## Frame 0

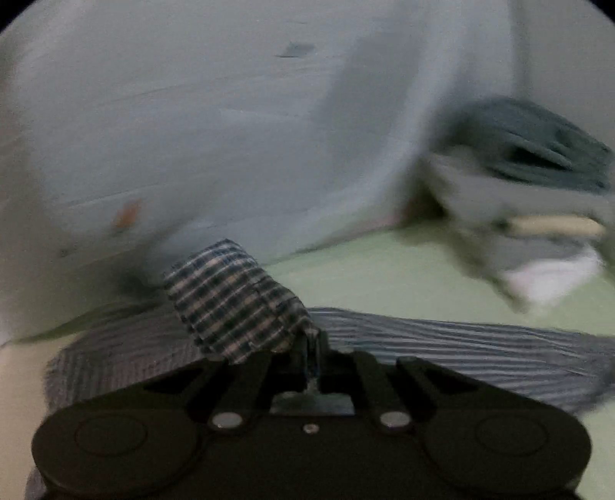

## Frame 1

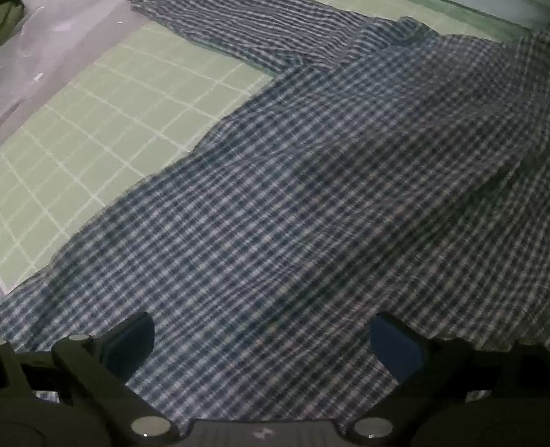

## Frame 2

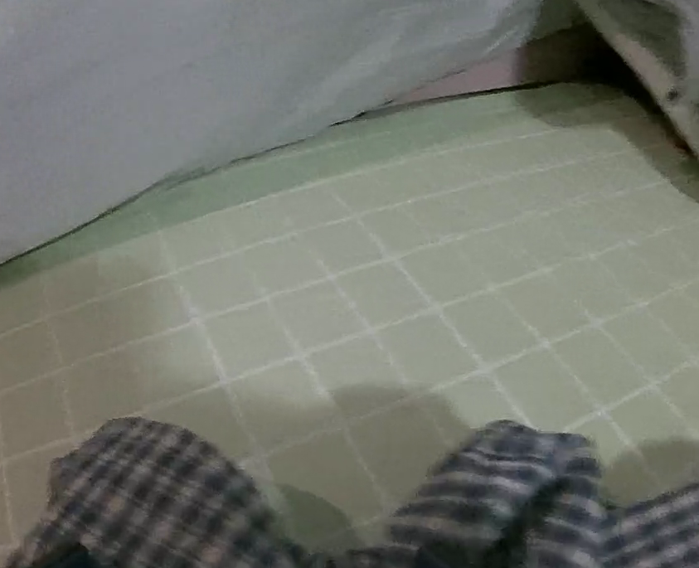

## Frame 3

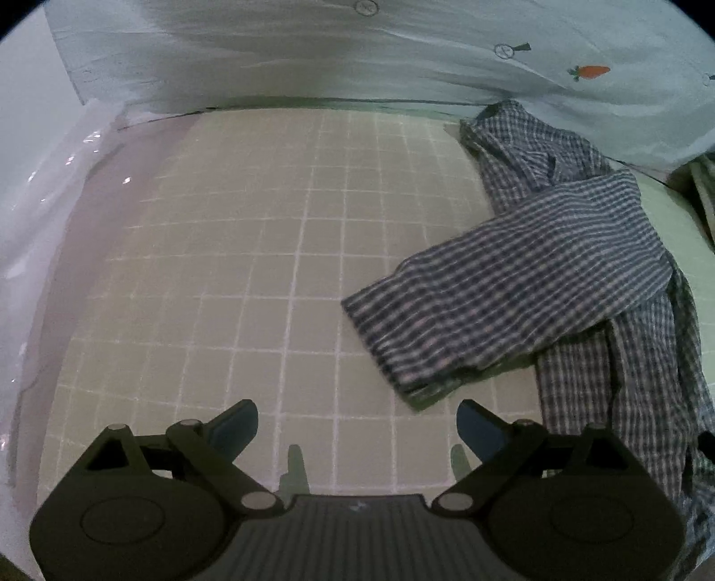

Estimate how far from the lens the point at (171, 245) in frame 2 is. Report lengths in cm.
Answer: 36.7 cm
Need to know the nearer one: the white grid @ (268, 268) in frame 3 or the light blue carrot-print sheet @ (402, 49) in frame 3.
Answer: The white grid
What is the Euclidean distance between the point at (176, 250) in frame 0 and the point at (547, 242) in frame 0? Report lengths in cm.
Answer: 53.9 cm
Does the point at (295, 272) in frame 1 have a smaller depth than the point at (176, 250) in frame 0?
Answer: Yes
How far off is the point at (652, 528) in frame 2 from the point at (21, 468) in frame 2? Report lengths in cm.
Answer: 26.5 cm
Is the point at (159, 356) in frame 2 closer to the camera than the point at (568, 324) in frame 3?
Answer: No
